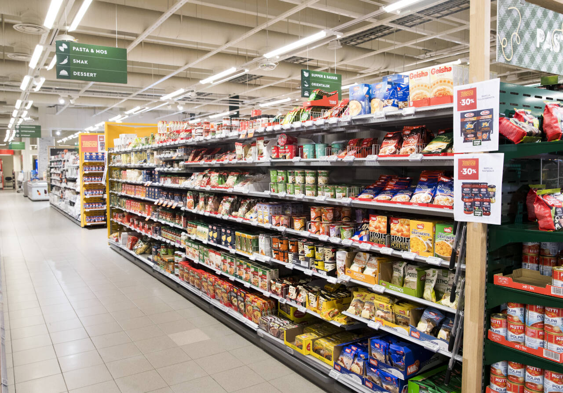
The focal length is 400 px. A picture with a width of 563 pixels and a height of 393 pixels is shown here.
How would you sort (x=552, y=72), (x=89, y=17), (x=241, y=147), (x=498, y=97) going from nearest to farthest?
(x=498, y=97)
(x=552, y=72)
(x=241, y=147)
(x=89, y=17)

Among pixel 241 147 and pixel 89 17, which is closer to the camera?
pixel 241 147

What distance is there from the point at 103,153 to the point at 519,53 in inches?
489

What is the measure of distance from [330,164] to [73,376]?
3.00 m

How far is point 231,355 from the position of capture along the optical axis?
4.00m

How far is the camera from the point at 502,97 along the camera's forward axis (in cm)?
219

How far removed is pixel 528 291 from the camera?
205 cm

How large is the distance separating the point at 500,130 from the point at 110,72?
720 cm

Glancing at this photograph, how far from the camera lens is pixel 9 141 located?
116 ft

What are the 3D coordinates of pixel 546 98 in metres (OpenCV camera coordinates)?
(1.67, -0.62, 2.52)

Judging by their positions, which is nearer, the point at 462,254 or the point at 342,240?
the point at 462,254

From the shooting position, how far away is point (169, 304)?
219 inches

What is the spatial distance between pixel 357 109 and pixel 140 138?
19.6 ft

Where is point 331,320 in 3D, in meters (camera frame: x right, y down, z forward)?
(0.43, 1.06, 3.43)

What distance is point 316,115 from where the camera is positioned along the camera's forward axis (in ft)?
12.0

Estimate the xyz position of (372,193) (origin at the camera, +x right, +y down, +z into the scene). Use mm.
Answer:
(694, -23, 3035)

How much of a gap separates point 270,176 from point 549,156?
9.14 feet

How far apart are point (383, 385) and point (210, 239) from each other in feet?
10.1

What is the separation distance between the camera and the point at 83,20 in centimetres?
878

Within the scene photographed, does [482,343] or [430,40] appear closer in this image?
[482,343]

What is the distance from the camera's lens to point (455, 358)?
2.36 metres

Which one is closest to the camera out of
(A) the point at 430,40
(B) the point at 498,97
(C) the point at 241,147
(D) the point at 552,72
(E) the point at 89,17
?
(B) the point at 498,97

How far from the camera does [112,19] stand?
29.5 ft
